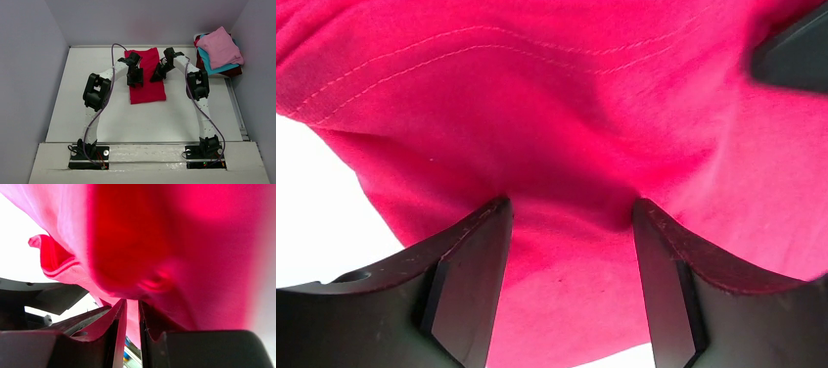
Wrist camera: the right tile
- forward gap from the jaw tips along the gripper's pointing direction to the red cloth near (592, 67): 1.4 centimeters
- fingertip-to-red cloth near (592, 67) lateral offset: right: 0.8 centimeters
